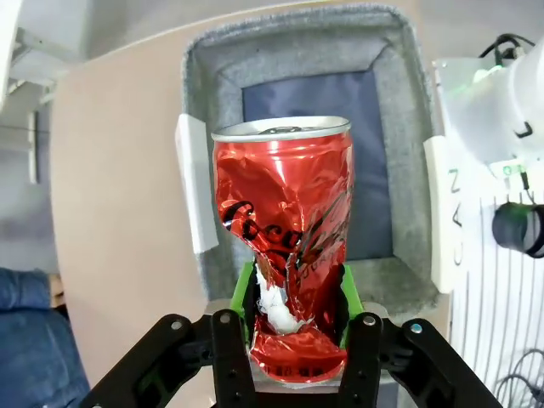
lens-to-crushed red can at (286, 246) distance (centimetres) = 10.4
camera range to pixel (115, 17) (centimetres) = 136.8
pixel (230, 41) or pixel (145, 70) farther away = pixel (145, 70)
